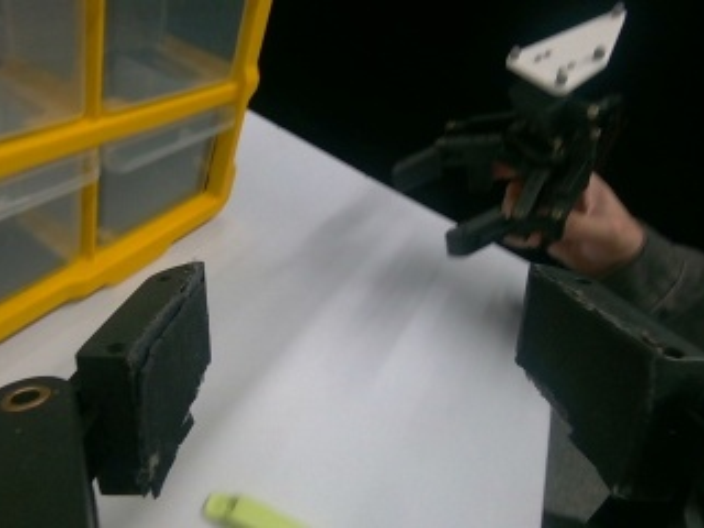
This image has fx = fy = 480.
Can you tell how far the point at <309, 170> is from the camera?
52.3 centimetres.
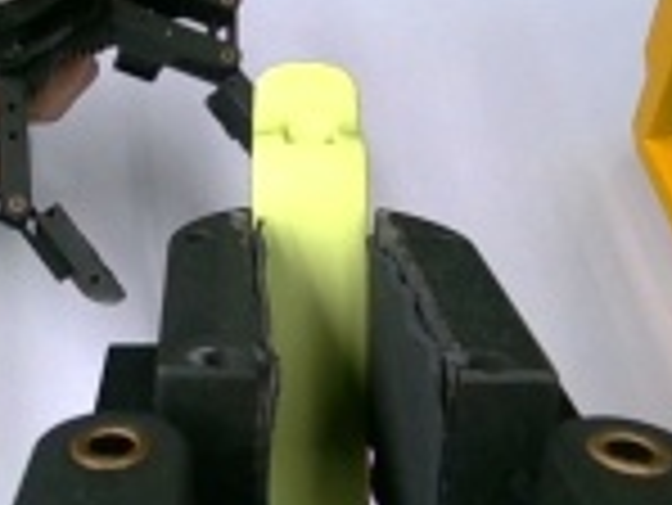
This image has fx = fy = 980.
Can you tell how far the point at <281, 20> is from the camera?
52.9 centimetres.
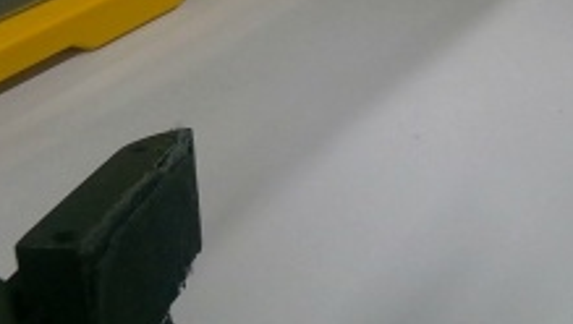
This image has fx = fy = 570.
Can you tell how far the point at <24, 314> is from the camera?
7.3 centimetres.
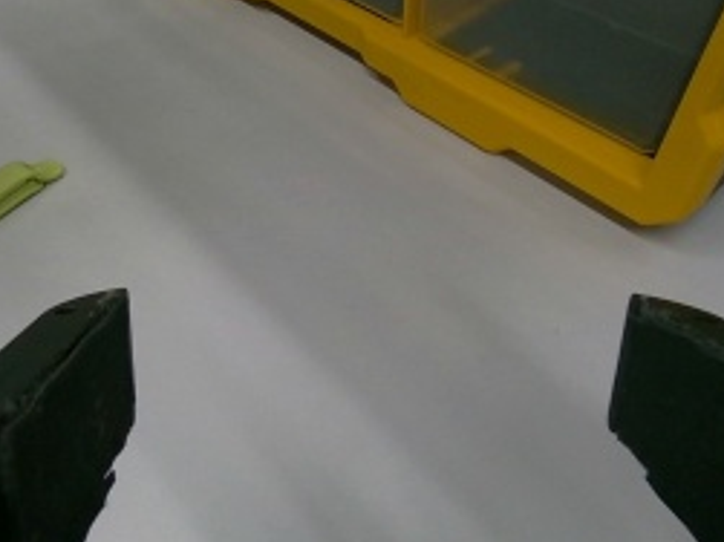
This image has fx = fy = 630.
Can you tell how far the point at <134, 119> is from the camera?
28.4 centimetres.
